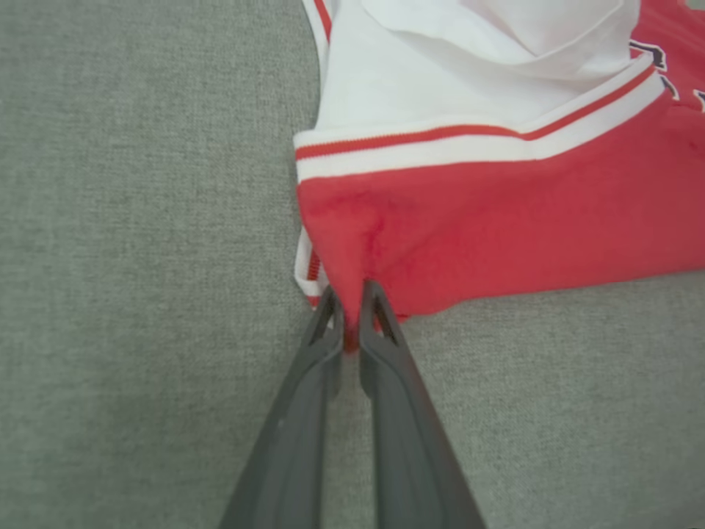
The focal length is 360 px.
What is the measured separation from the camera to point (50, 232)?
89mm

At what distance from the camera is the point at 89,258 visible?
9.0cm

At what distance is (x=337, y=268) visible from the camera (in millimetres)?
98

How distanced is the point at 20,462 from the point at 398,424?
0.291ft

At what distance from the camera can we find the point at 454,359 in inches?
4.51

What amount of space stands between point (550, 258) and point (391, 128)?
7.2cm

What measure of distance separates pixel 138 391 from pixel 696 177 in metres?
0.228

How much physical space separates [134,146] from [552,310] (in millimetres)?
146

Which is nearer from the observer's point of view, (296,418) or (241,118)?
(296,418)

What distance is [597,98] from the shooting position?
0.136 metres

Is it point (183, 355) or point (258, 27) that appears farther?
point (258, 27)

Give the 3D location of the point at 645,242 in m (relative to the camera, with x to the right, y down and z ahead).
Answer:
(0.115, -0.009, 0.140)

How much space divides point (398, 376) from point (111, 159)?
9.6 centimetres

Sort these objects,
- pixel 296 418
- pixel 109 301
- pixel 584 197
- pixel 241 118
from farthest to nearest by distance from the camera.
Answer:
1. pixel 584 197
2. pixel 241 118
3. pixel 109 301
4. pixel 296 418

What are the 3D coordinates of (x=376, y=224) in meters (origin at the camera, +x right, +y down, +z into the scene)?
(0.007, -0.012, 0.107)

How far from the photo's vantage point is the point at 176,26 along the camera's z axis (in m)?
0.117

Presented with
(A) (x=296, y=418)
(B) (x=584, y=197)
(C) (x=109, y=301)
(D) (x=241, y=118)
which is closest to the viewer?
(A) (x=296, y=418)

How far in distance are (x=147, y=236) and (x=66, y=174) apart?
0.029 m

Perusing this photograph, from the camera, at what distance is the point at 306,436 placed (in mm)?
61

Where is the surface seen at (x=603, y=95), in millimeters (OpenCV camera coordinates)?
(97, -66, 136)

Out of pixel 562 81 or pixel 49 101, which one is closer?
pixel 49 101

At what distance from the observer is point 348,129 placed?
0.359 ft

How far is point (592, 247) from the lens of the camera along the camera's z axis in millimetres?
133
